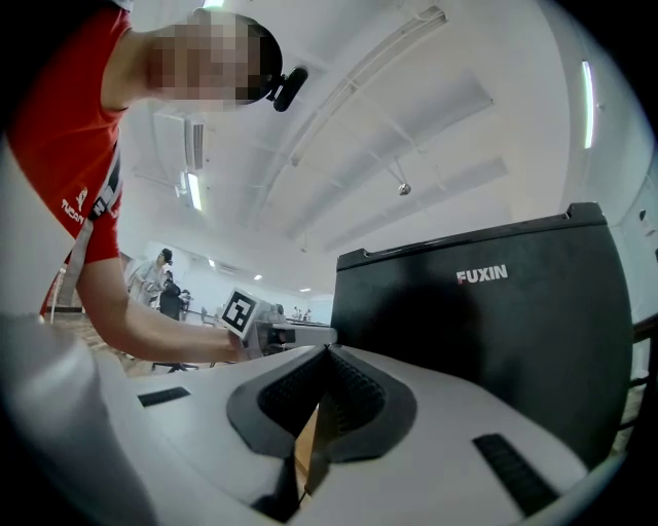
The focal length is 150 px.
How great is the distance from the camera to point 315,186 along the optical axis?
301.0 centimetres

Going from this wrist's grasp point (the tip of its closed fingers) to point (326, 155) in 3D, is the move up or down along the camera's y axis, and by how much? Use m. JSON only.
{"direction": "up", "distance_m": 1.958}

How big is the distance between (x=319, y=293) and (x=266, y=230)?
125.57 inches

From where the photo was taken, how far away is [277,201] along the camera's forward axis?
3.442m

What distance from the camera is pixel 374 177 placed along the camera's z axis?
244.7cm

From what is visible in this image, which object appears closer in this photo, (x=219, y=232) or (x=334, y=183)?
(x=334, y=183)

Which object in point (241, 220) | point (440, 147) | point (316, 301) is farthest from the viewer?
point (316, 301)

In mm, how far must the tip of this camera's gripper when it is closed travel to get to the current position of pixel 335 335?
138

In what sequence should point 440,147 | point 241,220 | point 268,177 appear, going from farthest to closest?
point 241,220, point 268,177, point 440,147

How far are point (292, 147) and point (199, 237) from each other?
4.021 metres

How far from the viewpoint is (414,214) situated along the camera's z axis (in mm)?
3327

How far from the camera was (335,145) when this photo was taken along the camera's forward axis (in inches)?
83.70

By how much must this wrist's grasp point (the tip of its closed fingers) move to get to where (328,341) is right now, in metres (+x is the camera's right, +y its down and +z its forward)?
(0.007, 0.062, 0.120)

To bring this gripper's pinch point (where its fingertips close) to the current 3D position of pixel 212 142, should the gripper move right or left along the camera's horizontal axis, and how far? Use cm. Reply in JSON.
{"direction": "left", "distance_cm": 198.2}

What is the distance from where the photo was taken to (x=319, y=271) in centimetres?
584.5

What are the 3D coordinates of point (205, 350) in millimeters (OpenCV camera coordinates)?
(-213, 145, 207)

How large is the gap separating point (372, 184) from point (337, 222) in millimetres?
1566

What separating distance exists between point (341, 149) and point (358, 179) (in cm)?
65.8

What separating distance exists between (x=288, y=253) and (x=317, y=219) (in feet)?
6.397

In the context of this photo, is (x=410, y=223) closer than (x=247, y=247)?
Yes

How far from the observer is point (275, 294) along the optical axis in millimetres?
5885

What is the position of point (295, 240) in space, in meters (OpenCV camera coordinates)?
(-1.120, -0.881, 5.131)

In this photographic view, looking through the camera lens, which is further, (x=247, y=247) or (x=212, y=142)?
(x=247, y=247)

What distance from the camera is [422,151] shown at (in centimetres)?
175.1

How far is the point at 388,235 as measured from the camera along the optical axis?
435.0 centimetres

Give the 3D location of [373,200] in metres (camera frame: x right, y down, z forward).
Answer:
(1.011, -1.492, 3.268)

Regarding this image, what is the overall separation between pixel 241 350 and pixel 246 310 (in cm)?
7.5
